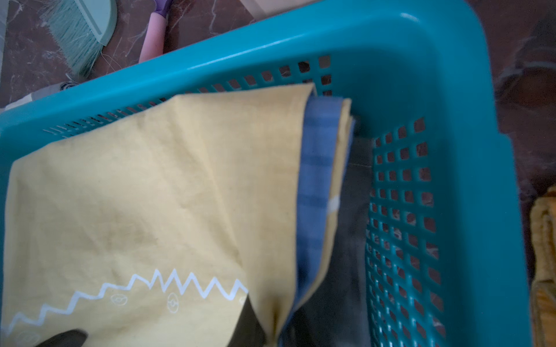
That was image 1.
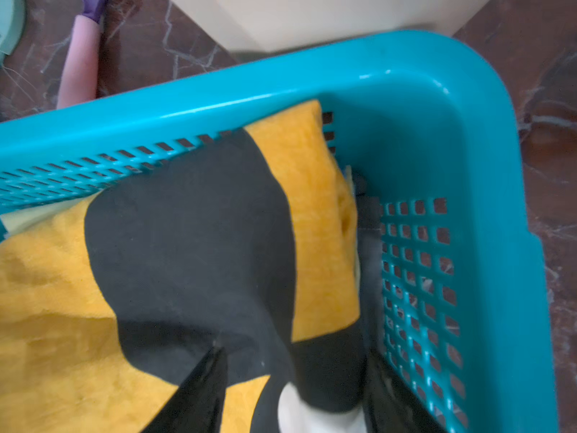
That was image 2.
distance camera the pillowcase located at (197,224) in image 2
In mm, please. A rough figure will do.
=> 118
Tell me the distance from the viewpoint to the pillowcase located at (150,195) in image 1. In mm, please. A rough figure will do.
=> 127
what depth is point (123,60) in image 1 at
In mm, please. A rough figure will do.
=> 280
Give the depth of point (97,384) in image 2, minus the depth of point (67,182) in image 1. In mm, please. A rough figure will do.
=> 28
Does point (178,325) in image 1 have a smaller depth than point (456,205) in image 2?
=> no
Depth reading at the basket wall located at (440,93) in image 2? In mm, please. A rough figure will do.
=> 83
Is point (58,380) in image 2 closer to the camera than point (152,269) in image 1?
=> no
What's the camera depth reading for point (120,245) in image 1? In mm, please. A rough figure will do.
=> 137
